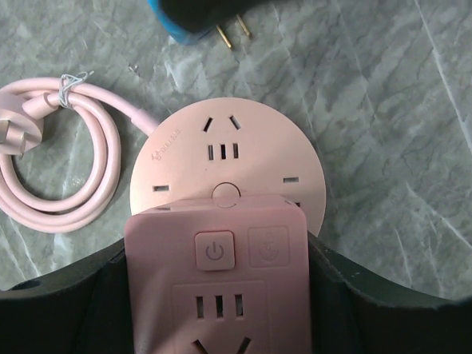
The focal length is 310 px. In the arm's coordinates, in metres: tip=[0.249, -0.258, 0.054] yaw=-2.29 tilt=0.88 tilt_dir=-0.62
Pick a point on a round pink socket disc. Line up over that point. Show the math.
Round pink socket disc: at (225, 156)
Going straight down, the gripper lands at: (227, 230)
Offset right in the picture ≈ -0.003 m
Offset up in the picture ≈ 0.036 m
Picture right, in the arm's axes = (cos(yaw), sin(yaw)) = (cos(-2.29), sin(-2.29)) = (-0.659, -0.752)
Picture up, in the arm's axes = (-sin(yaw), cos(yaw)) = (0.752, -0.659)
Move = offset right · picture right + offset up · picture up = -0.003 · (-0.659, -0.752) + 0.036 · (0.752, -0.659) = (0.029, -0.021) m
New position = tip + move = (0.249, -0.258) + (0.029, -0.021) = (0.278, -0.279) m
Length of the move = √(0.029² + (-0.021)²) = 0.036 m
Lined up already (within 0.02 m)? 0.036 ≥ 0.02, so no
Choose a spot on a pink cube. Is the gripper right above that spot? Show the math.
Pink cube: at (217, 280)
Going straight down, the gripper lands at: (227, 230)
Offset right in the picture ≈ 0.006 m, after correcting for the viewing angle (in raw pixels, the point is left of the landing spot)
Offset up in the picture ≈ -0.010 m
Picture right, in the arm's axes = (cos(yaw), sin(yaw)) = (cos(-2.29), sin(-2.29)) = (-0.659, -0.752)
Picture up, in the arm's axes = (-sin(yaw), cos(yaw)) = (0.752, -0.659)
Move = offset right · picture right + offset up · picture up = 0.006 · (-0.659, -0.752) + (-0.010) · (0.752, -0.659) = (-0.011, 0.002) m
New position = tip + move = (0.249, -0.258) + (-0.011, 0.002) = (0.238, -0.256) m
Length of the move = √((-0.011)² + 0.002²) = 0.011 m
Lined up (within 0.02 m)? 0.011 < 0.02, so yes
